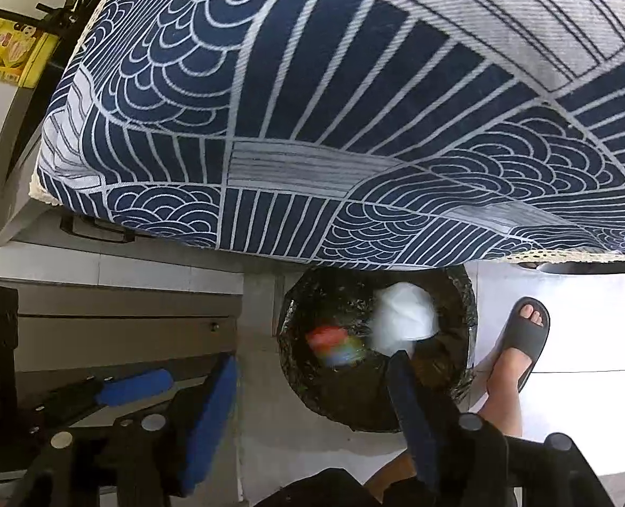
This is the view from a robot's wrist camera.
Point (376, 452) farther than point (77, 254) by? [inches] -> 9.1 inches
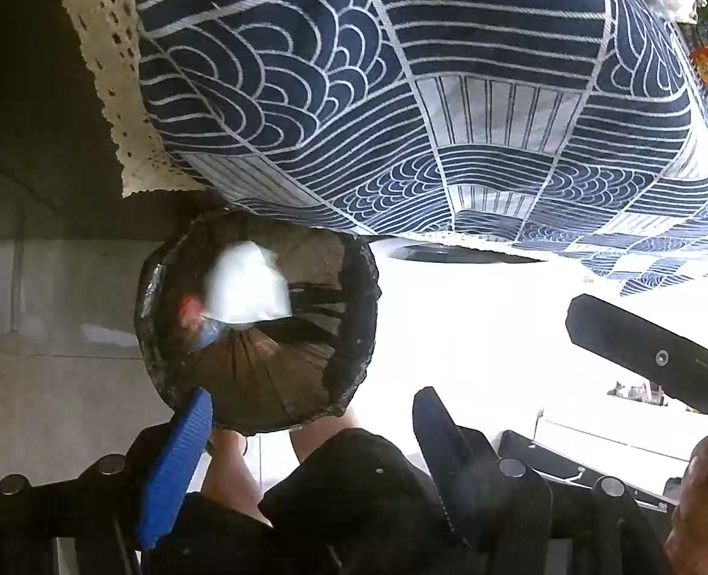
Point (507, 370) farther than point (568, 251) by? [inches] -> 32.6 inches
